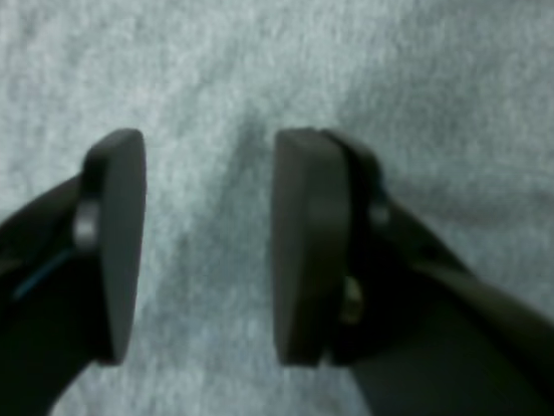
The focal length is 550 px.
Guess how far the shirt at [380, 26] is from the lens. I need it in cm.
22.7 cm
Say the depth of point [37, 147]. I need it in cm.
18.3 cm
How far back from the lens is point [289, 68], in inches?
8.4 in
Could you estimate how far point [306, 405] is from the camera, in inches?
8.4 in
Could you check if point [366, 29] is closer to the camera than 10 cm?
no
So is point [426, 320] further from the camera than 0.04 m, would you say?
yes
